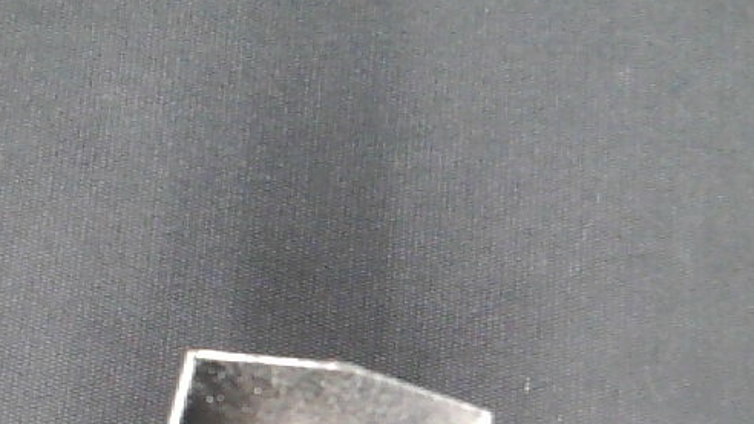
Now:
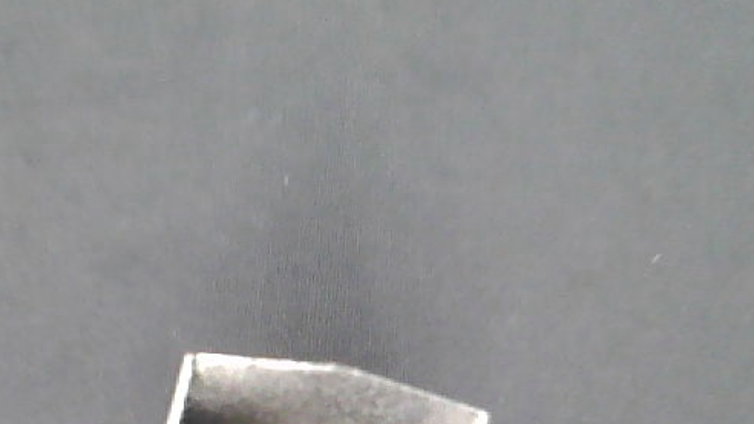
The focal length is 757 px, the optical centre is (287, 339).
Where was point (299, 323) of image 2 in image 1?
[280, 80]
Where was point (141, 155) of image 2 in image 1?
out of view
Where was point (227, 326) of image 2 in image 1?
[170, 86]
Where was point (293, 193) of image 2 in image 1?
out of view
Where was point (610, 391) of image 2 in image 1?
[743, 172]
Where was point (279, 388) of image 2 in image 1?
moved
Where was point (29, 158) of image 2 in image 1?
out of view
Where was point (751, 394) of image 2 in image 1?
out of view
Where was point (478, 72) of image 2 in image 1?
out of view
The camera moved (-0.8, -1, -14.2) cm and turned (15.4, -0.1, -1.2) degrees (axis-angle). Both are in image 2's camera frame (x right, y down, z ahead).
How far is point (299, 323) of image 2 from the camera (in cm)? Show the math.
In image 1: (280, 80)
Lens distortion: small
Without the rotation = (280, 80) rotated by (-15.4, 0.1, 1.2) degrees = (285, 293)
Disparity in y = 293 - 323 = -30 px
Pixels from centre = 293 - 339 = -46 px
Depth = (focal length · move down - pixels from centre · move ahead) / disparity = (757 · (-1) - (-46) · (-14.2)) / (-30) = (-757 - 653.2) / (-30) = -1410.2 / (-30) = 47.0 cm
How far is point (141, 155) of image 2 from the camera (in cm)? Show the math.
In image 1: out of view, so can't triangulate
Depth ≈ 51.9 cm
